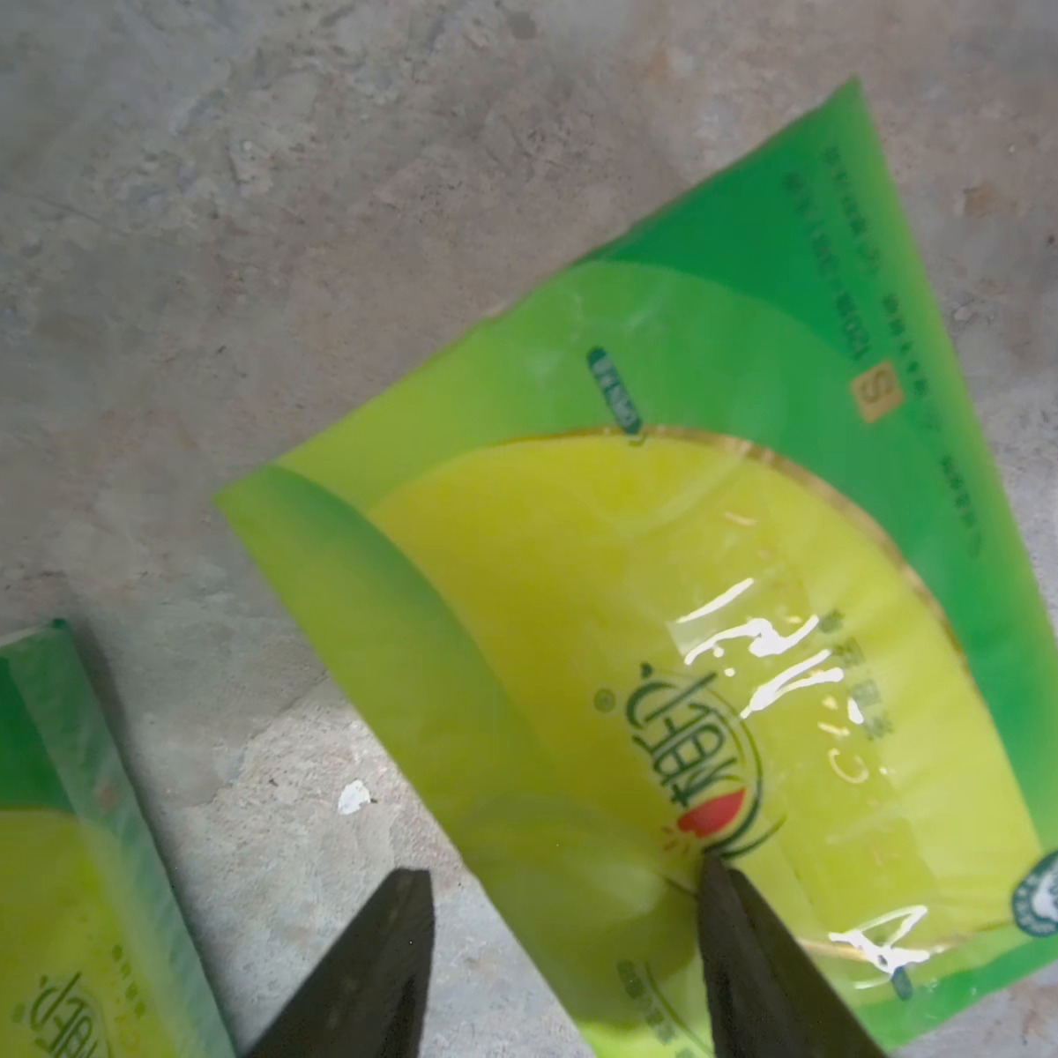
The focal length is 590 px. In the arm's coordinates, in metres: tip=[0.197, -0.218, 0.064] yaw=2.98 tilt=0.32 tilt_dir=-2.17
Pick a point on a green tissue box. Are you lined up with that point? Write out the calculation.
Green tissue box: at (660, 594)
Where the gripper would land: (571, 885)
Offset right in the image ≈ 0.012 m
Offset up in the image ≈ 0.045 m
Image right, in the arm's axes = (cos(yaw), sin(yaw)) = (cos(2.98), sin(2.98)) = (-0.987, 0.161)
Image up, in the arm's axes = (-sin(yaw), cos(yaw)) = (-0.161, -0.987)
Move = offset right × image right + offset up × image up = 0.012 × (-0.987, 0.161) + 0.045 × (-0.161, -0.987) = (-0.019, -0.042) m
New position = tip + move = (0.197, -0.218) + (-0.019, -0.042) = (0.178, -0.260) m
Length of the move = √((-0.019)² + (-0.042)²) = 0.046 m
Lined up (within 0.02 m)? 0.046 ≥ 0.02, so no
